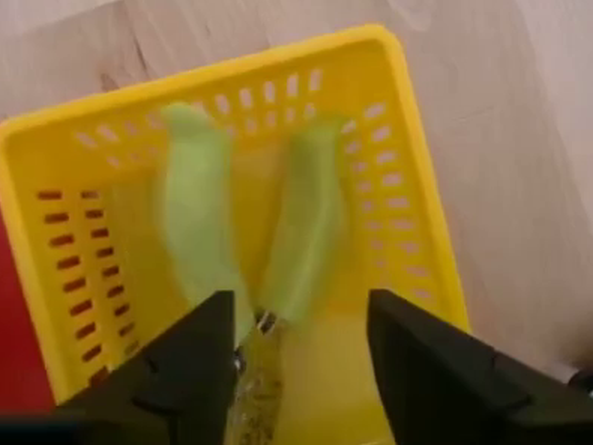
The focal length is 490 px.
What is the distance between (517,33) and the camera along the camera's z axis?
18.8 cm

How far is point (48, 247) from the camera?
12.1 centimetres

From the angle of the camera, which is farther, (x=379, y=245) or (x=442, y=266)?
(x=379, y=245)

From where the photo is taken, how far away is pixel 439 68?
7.32 inches

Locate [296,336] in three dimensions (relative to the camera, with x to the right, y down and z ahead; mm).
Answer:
(0, 40, 172)

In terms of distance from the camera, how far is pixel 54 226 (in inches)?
4.95

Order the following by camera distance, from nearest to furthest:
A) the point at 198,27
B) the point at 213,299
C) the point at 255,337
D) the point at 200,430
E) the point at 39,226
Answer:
the point at 200,430, the point at 213,299, the point at 39,226, the point at 255,337, the point at 198,27

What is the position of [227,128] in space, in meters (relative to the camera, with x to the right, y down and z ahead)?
(-0.021, -0.028, 0.143)

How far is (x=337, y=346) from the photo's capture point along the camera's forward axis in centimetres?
17.6

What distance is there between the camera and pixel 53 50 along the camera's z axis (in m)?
0.17

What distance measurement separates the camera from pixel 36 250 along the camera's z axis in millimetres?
114

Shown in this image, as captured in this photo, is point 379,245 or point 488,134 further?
point 488,134

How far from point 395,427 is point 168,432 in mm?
51

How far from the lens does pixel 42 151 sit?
122 mm

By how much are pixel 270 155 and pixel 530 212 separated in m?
0.10

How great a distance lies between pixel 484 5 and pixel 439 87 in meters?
0.04

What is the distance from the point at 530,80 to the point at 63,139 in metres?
0.17
